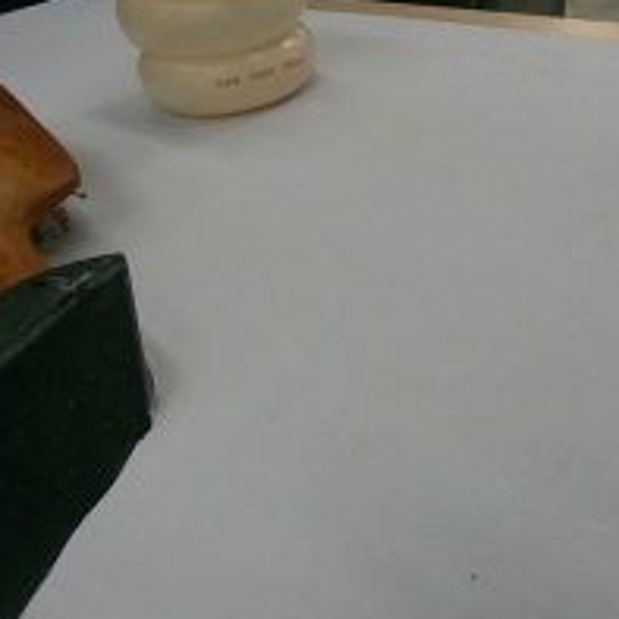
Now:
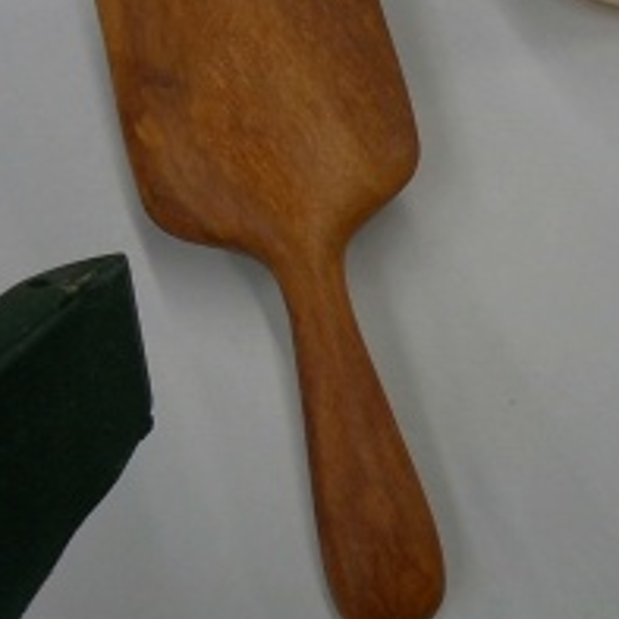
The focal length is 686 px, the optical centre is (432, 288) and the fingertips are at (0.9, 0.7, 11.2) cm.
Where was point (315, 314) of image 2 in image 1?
out of view
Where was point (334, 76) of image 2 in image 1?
out of view
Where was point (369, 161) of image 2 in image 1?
[33, 171]
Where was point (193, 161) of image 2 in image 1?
out of view
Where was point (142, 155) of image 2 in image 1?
out of view
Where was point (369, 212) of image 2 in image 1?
[40, 199]
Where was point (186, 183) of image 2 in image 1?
out of view
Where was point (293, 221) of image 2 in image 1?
out of view
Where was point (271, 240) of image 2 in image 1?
out of view
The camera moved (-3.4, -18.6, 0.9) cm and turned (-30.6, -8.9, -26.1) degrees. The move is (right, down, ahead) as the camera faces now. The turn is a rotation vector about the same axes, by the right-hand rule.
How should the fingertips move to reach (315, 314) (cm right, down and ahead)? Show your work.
Same point in image 1: out of view, so can't triangulate
Estimated depth: about 18.3 cm
Right of the camera = (x - centre x) * depth / focal length = (315 - 432) * 18.3 / 686 = -3.1 cm
Down from the camera = (y - centre y) * depth / focal length = (314 - 288) * 18.3 / 686 = 0.7 cm
Offset = (right, down, depth) - fingertips = (-3.1, 0.7, 18.3) - (0.9, 0.7, 11.2) = (-4.0, 0.0, 7.1) cm
If I closed now, would that point be between the fingertips? no
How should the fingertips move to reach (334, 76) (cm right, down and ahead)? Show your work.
Same point in image 1: out of view, so can't triangulate
Estimated depth: about 19.6 cm
Right of the camera = (x - centre x) * depth / focal length = (334 - 432) * 19.6 / 686 = -2.8 cm
Down from the camera = (y - centre y) * depth / focal length = (76 - 288) * 19.6 / 686 = -6.1 cm
Offset = (right, down, depth) - fingertips = (-2.8, -6.1, 19.6) - (0.9, 0.7, 11.2) = (-3.7, -6.8, 8.4) cm
If I closed now, would that point be between the fingertips? no
